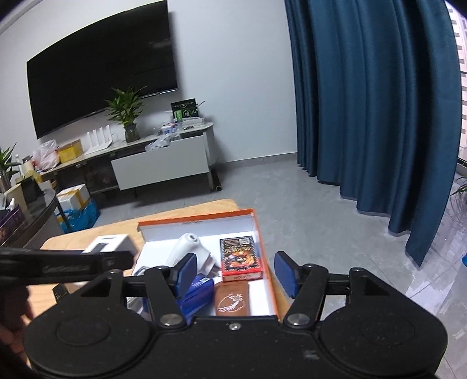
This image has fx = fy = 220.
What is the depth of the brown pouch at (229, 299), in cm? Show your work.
Actual span ≈ 4.4 cm
Edges: (214, 300), (249, 298)
Span in pixels = √((249 - 214)² + (300 - 298)²) = 35 px
Depth = focal length × actual span / span in pixels = 220 × 4.4 / 35 = 27.7 cm
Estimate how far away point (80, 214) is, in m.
1.152
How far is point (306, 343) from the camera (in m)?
0.045
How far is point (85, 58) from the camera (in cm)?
110.3
